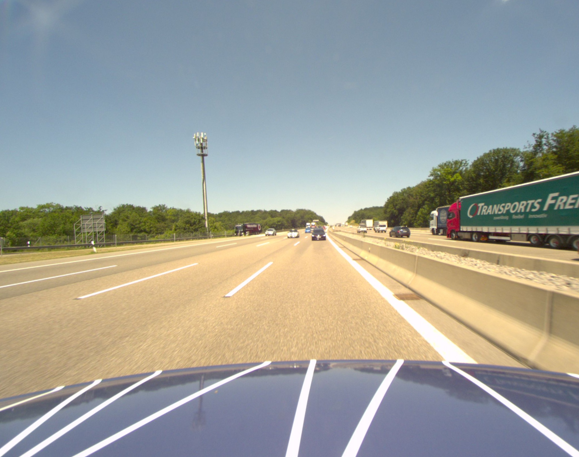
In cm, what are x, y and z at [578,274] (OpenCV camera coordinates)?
(902, 144, 716)

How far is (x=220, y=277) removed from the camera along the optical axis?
31.2ft

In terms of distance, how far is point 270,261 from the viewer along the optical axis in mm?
13521

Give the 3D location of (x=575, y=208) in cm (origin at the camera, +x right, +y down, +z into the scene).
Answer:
(1461, -99, 1178)

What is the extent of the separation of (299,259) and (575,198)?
571 inches

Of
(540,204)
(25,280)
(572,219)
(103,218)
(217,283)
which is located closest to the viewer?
(217,283)

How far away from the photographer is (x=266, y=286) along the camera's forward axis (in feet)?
24.9

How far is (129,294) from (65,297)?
1511mm

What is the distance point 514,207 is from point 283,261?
1582cm

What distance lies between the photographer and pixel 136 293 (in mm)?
7524

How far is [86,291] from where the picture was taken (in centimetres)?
800

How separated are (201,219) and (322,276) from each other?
202ft

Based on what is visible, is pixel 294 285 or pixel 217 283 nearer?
pixel 294 285

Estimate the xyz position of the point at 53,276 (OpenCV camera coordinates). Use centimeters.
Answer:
(-924, 192, 1111)

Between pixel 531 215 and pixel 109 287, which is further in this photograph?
pixel 531 215

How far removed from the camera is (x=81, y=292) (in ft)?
26.1

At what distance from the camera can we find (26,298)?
24.6ft

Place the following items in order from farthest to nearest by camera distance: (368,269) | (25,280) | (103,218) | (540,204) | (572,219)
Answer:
1. (103,218)
2. (540,204)
3. (572,219)
4. (25,280)
5. (368,269)

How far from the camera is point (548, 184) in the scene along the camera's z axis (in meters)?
13.3

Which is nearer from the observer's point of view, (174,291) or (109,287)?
(174,291)

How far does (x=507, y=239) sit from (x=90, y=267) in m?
26.0

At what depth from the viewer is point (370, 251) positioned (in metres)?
10.8

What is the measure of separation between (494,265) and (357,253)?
26.4ft
